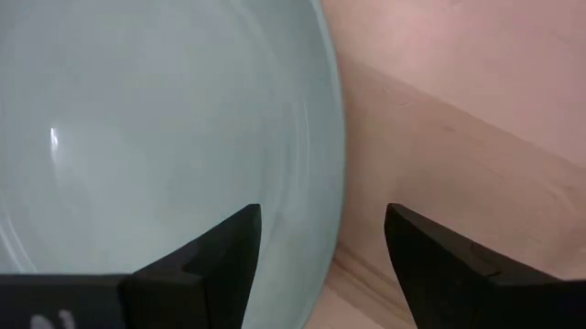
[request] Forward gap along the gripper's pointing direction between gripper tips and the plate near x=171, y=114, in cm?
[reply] Something like 5.3cm.
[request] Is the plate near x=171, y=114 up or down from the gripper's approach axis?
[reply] Go up.
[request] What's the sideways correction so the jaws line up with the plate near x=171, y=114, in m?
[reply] It comes to 0.073m to the left.
